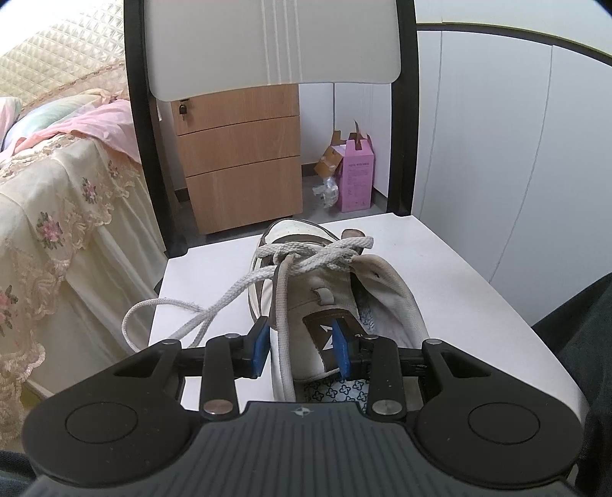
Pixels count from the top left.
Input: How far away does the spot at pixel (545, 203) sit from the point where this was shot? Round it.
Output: roughly 44 cm
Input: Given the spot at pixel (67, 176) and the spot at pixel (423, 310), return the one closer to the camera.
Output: the spot at pixel (423, 310)
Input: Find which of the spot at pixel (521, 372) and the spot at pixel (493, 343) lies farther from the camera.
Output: the spot at pixel (493, 343)
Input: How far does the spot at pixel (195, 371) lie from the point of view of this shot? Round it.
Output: roughly 9 cm
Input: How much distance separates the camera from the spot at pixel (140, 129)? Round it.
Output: roughly 25 cm
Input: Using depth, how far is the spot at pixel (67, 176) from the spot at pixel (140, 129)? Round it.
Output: roughly 21 cm
